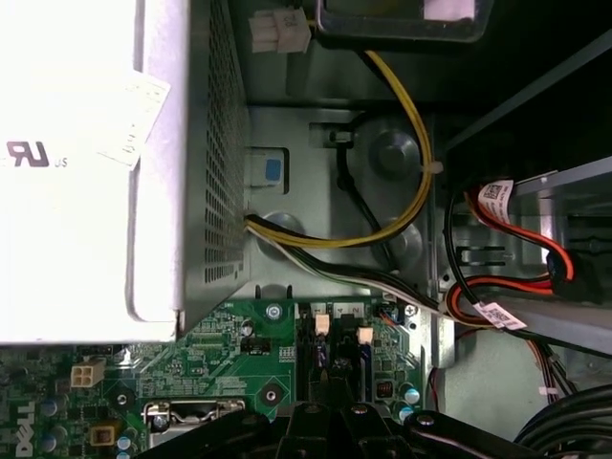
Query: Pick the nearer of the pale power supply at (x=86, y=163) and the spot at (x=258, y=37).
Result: pale power supply at (x=86, y=163)
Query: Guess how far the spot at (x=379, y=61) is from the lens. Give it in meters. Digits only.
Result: 0.144
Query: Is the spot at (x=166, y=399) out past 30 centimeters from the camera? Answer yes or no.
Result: No
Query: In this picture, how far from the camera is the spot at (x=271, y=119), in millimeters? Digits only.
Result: 216
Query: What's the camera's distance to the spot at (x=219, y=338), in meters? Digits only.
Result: 0.197
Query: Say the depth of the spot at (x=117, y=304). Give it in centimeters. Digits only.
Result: 5.8
